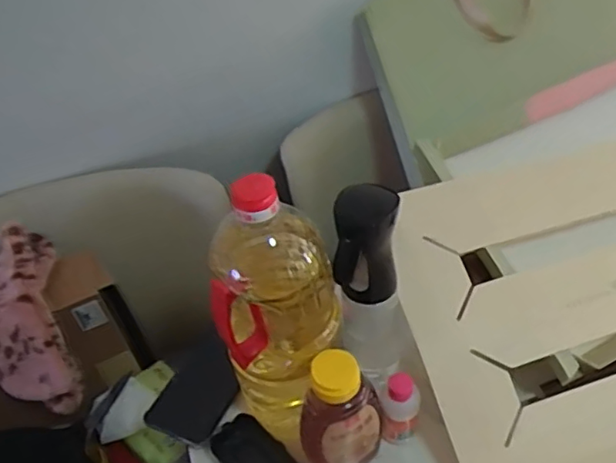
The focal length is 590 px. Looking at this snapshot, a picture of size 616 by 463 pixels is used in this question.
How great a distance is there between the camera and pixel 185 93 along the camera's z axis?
726 millimetres

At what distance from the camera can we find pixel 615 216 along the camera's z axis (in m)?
0.617

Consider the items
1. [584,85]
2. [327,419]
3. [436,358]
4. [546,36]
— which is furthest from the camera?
[546,36]

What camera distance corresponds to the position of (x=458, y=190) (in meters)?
0.606

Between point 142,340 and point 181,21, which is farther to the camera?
point 142,340

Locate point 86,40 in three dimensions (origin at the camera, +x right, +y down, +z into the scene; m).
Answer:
(-0.213, -0.184, 0.580)

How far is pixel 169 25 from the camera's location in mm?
588

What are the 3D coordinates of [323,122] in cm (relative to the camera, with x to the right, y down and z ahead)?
(2.3, -15.5, 84.2)

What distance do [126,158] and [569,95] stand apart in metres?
0.578

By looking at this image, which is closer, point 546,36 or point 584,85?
point 584,85

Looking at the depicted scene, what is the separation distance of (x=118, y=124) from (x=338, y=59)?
29.6 centimetres

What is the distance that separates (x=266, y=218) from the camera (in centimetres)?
45.2

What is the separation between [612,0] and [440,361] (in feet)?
1.921

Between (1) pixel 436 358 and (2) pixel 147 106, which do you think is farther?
(2) pixel 147 106

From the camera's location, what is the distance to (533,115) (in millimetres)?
702

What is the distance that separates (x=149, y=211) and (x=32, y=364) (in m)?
0.251

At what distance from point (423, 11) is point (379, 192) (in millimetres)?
363

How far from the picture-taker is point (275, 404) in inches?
23.57

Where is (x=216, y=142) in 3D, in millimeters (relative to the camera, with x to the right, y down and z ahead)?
(-130, -128, 855)

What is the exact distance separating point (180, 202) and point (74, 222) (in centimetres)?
14.4

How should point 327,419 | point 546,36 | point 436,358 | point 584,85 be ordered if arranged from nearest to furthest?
point 327,419 < point 436,358 < point 584,85 < point 546,36

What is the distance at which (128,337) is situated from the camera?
77.4cm

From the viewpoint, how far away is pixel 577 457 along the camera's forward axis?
1.689ft
